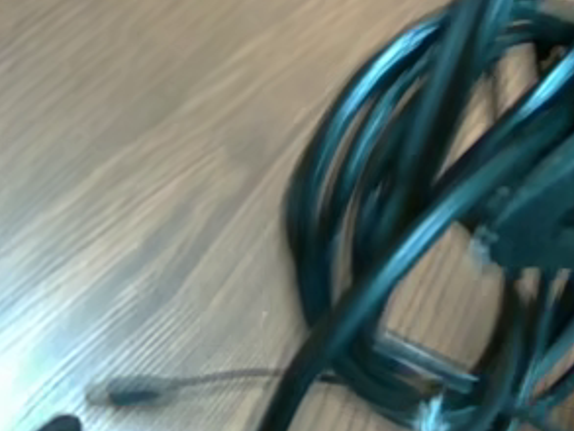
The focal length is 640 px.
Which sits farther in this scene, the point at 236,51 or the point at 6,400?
the point at 236,51

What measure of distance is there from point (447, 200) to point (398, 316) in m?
0.306

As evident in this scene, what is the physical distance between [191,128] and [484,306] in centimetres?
24.6

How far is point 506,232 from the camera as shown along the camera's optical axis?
0.140 metres

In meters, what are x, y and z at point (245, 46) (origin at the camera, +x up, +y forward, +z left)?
(0.133, 0.501, 0.033)

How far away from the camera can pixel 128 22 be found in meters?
0.470

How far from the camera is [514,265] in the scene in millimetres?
145

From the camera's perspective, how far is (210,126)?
1.486ft

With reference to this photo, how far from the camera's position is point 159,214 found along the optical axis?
1.334 ft

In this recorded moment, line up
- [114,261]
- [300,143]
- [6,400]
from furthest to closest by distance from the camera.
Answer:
[300,143], [114,261], [6,400]

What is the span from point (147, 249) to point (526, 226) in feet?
0.944

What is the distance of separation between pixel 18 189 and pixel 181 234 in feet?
0.336

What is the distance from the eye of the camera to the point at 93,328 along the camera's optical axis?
0.358 meters

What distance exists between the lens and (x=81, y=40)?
44.9 cm

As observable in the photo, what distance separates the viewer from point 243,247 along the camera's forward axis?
41.7cm

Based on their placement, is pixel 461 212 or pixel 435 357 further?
pixel 435 357

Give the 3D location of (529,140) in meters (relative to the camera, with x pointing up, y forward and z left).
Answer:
(0.017, 0.143, -0.054)

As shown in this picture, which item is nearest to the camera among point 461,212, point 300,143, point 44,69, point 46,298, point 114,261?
point 461,212

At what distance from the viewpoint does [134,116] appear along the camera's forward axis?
0.434 metres

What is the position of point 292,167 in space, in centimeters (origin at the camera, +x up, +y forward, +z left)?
(3.4, 46.1, -0.4)

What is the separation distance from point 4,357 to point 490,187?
0.941ft

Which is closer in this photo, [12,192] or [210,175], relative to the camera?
[12,192]

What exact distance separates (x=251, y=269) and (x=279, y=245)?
1.07 inches
